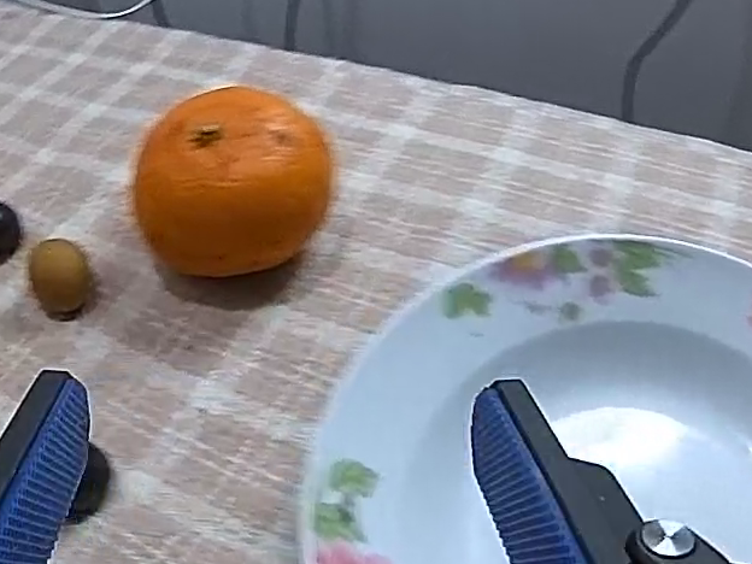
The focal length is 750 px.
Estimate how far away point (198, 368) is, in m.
0.220
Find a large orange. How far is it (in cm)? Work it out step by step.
Pixel: (239, 170)
Opposite edges: (133, 181), (332, 181)
Span in pixels = 332 − 133 = 199 px
Real span ≈ 6.4 cm
Depth = focal length × real span / span in pixels = 750 × 6.4 / 199 = 24.1 cm
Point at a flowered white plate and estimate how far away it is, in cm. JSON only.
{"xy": [740, 415], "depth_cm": 17.1}
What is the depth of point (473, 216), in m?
0.255
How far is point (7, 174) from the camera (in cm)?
31.6
